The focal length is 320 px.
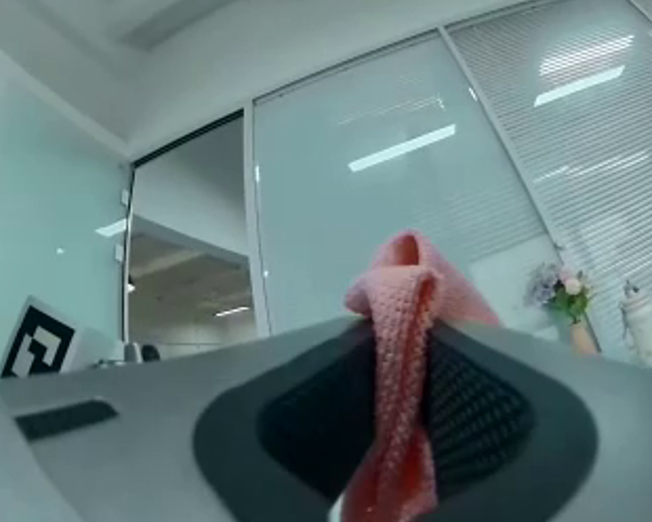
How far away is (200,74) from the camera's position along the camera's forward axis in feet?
5.92

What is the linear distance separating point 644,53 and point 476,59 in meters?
0.87

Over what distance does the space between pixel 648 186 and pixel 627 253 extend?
0.29m

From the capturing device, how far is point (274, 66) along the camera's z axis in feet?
5.12

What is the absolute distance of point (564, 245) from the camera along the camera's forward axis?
89.2 cm

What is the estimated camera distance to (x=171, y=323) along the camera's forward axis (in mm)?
3371

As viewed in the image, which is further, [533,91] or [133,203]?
[133,203]

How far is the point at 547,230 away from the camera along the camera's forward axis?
0.93 metres

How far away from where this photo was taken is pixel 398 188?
3.865ft

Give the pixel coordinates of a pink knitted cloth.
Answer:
[394, 432]

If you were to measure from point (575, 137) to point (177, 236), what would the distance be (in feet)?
9.00

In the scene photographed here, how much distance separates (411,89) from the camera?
4.031 ft

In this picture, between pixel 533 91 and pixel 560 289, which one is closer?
pixel 560 289

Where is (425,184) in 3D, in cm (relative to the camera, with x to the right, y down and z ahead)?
(37.5, -28.1, 113.7)

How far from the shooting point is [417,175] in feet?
3.79

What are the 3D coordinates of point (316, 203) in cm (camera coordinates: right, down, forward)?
(-4.3, -23.2, 130.6)

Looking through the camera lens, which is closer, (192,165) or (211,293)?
(192,165)

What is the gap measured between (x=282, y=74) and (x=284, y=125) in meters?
0.34
